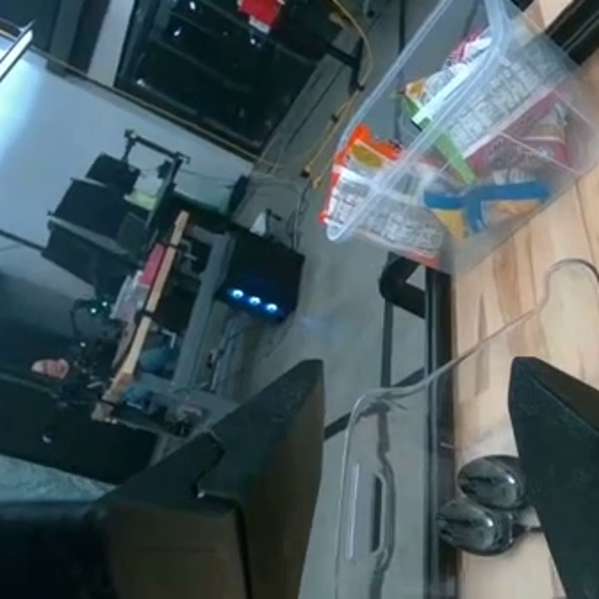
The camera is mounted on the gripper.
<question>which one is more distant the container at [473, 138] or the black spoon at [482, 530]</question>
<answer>The container, by depth.</answer>
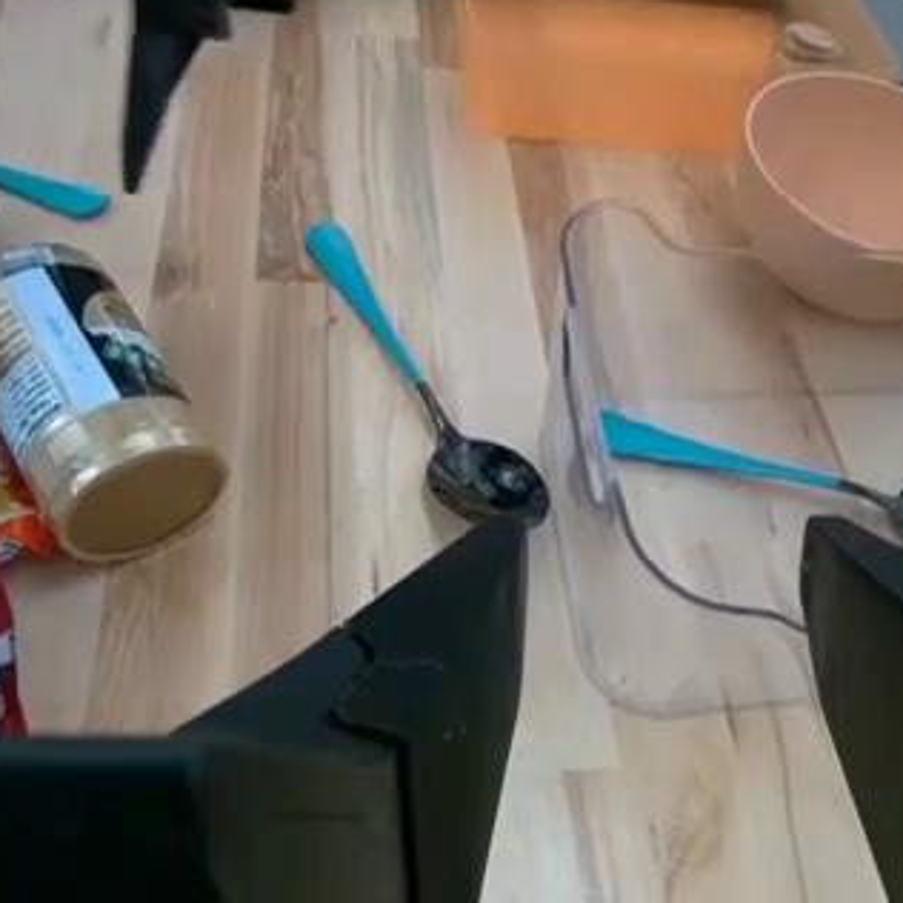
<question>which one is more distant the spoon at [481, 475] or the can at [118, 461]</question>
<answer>The spoon, by depth.</answer>
